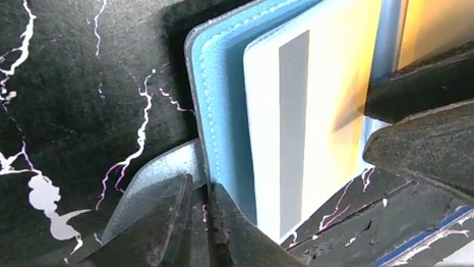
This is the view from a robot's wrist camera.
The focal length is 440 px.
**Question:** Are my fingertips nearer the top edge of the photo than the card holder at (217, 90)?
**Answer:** no

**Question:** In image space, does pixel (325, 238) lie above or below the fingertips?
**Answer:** below

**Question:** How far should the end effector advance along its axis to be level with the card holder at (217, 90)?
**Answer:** 0.3 in

